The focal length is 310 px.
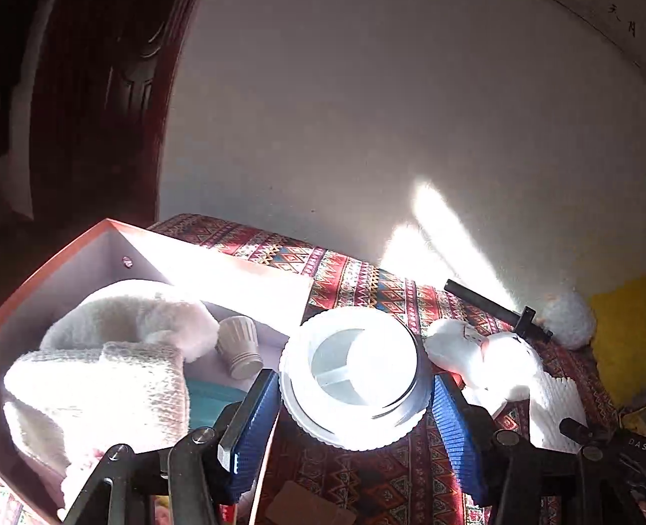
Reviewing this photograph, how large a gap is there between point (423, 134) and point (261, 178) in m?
0.385

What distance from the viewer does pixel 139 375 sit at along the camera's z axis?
0.192 meters

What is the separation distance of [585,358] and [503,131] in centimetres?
65.2

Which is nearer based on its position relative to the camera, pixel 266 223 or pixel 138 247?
pixel 138 247

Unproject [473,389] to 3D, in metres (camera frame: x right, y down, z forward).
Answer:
(0.209, 0.174, 0.365)

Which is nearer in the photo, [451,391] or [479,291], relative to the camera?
[451,391]

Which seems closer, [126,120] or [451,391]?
[451,391]

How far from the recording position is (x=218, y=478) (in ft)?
0.200

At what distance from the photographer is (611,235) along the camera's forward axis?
0.551 meters

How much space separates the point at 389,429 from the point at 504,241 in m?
0.698

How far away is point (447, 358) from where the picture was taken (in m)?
0.387

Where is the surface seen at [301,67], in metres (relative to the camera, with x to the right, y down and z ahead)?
(-0.058, -0.433, 0.581)

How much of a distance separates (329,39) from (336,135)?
8.98 inches

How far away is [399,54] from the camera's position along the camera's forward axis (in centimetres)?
52.6

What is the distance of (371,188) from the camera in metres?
0.673

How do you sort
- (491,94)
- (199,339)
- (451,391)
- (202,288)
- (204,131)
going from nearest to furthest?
(451,391) < (199,339) < (202,288) < (491,94) < (204,131)

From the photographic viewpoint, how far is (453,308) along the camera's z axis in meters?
0.600

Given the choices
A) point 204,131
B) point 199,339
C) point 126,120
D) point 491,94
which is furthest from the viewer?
point 126,120

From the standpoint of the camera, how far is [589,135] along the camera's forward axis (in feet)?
1.564

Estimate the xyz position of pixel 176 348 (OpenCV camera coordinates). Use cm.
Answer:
(-13.1, 7.2, 24.1)

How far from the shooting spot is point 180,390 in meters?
0.204

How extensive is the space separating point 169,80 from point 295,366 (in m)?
0.841

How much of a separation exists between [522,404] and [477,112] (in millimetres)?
586
